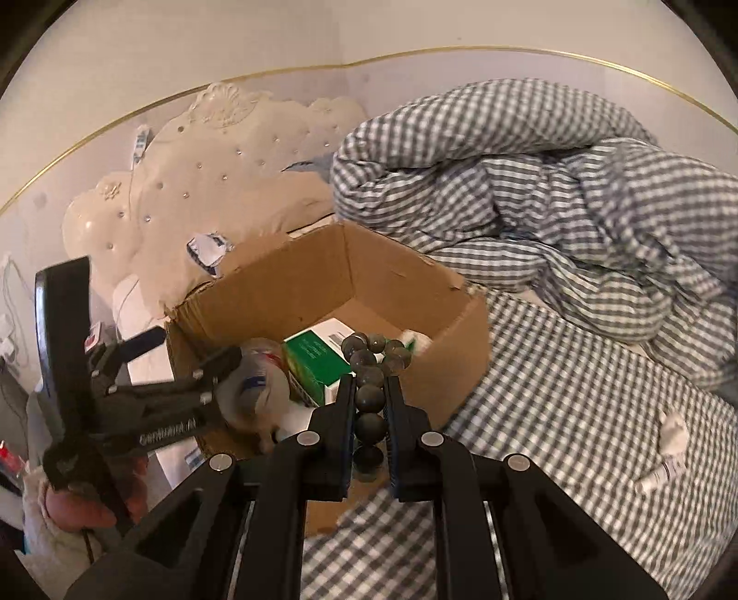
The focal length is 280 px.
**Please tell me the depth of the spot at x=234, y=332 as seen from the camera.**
36 cm

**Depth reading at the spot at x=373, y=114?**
136 cm

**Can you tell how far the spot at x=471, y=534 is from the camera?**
4 cm

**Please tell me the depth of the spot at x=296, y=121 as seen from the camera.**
112 cm

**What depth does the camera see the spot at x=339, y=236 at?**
41 cm

